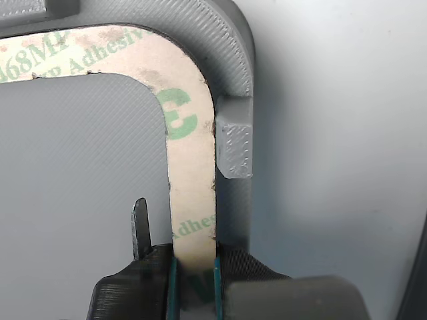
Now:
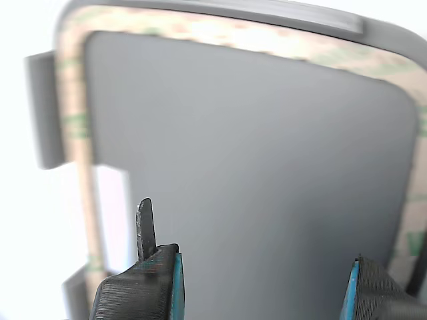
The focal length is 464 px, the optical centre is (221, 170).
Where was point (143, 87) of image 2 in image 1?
out of view
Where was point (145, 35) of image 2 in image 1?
out of view
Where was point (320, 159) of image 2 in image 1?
[62, 194]
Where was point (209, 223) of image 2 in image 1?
out of view
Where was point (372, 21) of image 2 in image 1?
out of view
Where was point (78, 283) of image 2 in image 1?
out of view
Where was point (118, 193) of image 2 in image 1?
out of view
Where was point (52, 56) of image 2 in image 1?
out of view
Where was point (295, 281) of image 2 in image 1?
out of view
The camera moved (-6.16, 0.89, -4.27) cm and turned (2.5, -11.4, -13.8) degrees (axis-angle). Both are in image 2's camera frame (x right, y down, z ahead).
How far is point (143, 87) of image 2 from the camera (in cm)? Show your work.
Match in image 1: out of view, so can't triangulate
Estimated depth ≈ 19.2 cm
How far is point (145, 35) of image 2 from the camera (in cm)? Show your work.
Match in image 1: out of view, so can't triangulate
Estimated depth ≈ 17.8 cm
